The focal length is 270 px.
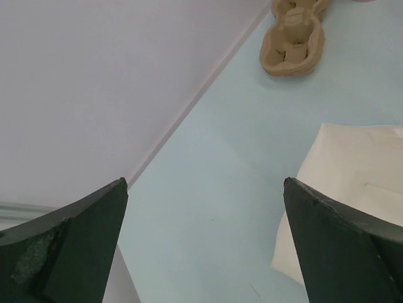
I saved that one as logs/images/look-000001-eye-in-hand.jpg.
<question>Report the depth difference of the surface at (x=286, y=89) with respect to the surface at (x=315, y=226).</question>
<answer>Around 414 millimetres, I think.</answer>
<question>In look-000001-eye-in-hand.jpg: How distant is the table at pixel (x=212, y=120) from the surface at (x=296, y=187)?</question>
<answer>approx 492 millimetres</answer>
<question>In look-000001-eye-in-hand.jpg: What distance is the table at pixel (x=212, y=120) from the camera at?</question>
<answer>611 millimetres or so.</answer>
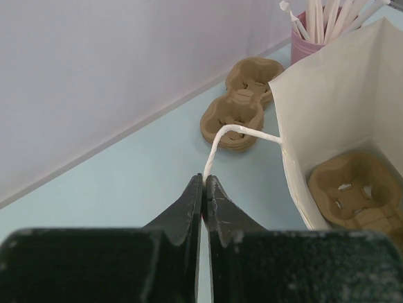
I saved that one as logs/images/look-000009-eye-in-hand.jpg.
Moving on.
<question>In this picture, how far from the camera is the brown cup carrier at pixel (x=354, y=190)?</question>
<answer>Roughly 400 millimetres.</answer>
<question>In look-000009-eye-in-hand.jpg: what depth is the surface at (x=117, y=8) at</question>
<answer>Estimated at 445 millimetres.</answer>
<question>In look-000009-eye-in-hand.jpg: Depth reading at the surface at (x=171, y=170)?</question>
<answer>Estimated at 532 millimetres.</answer>
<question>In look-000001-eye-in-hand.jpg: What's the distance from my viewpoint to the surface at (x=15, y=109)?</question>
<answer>482 millimetres.</answer>
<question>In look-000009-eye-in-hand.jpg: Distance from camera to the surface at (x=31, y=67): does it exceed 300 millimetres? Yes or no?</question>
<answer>yes</answer>
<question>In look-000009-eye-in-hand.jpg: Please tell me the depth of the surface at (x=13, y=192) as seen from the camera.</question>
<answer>Maybe 600 millimetres.</answer>
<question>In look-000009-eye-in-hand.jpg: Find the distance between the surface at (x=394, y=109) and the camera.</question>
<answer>The surface at (x=394, y=109) sits about 278 millimetres away.</answer>
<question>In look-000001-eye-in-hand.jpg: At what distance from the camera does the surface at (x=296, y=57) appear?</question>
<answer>I'd say 495 millimetres.</answer>
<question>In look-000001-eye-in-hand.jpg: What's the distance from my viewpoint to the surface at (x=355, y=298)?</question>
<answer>77 millimetres.</answer>
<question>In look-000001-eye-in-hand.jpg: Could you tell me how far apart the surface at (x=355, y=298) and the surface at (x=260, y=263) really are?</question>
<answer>Estimated: 416 millimetres.</answer>
